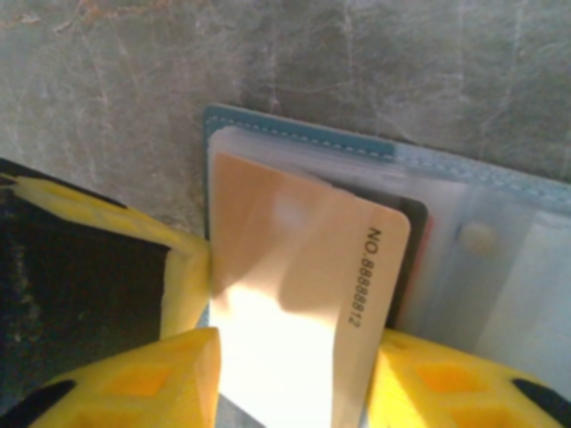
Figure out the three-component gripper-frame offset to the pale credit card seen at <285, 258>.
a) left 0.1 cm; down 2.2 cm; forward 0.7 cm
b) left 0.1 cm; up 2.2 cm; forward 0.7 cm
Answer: b)
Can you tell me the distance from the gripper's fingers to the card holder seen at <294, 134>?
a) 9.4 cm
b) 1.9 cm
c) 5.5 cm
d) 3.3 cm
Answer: c)
